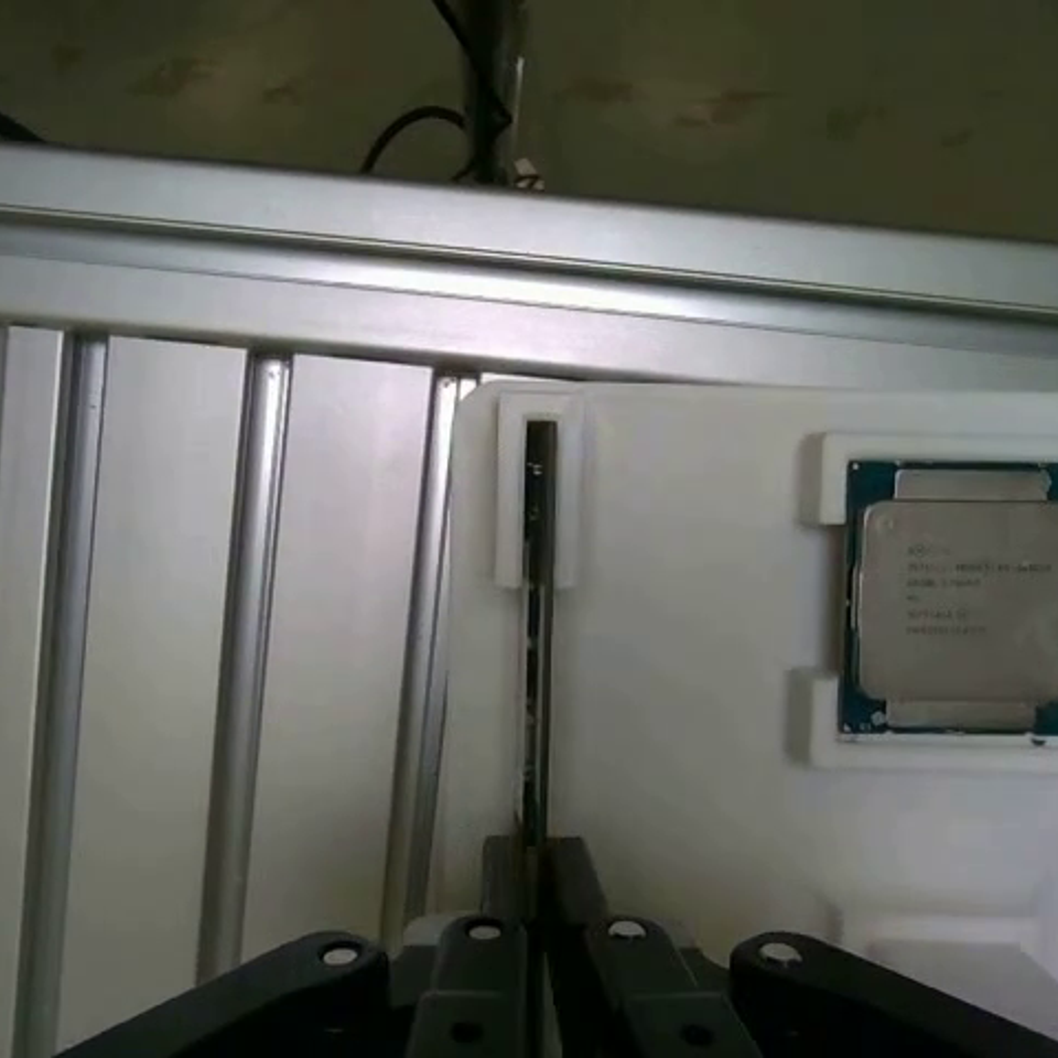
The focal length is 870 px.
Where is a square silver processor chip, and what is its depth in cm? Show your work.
Position in the image: (970, 589)
Opposite edges: (969, 503), (969, 699)
Size in pixels = 699 - 503 = 196 px
Real size: about 3.7 cm
Distance from the camera = focal length * real size / size in pixels = 870 * 3.7 / 196 = 16.4 cm
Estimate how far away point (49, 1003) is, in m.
0.190
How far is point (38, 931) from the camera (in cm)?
19.0
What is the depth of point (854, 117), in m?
1.019
